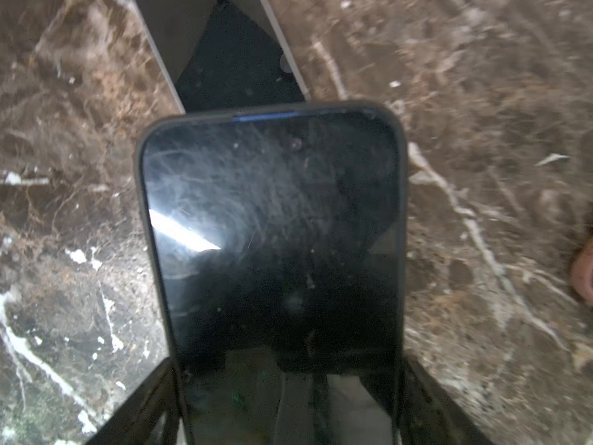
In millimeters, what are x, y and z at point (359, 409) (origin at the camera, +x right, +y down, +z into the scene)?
(20, 56, 87)

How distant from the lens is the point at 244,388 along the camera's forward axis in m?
0.09

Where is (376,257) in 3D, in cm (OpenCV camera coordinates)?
(2.3, 0.9, 7.9)

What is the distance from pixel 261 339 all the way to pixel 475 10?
0.21m

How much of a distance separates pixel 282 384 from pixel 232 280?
0.04 meters

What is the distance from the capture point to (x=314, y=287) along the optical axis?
8.0 centimetres

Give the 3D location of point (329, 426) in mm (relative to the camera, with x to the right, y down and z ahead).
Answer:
(10, 61, 88)

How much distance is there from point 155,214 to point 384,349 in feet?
0.26

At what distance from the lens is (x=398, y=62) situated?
16.2 centimetres

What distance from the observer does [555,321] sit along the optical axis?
0.16 metres

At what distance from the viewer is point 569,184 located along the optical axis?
0.16 m

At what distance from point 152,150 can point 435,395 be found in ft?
0.32

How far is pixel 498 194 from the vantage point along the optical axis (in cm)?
16.3

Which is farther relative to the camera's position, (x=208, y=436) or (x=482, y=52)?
(x=482, y=52)

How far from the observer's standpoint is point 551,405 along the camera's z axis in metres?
0.17

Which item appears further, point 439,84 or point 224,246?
point 439,84

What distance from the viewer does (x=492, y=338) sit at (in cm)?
16.5

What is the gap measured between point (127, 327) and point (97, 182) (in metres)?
0.09

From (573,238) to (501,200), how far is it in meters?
0.05

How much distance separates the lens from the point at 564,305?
6.45 inches

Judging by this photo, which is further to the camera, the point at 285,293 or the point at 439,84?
the point at 439,84
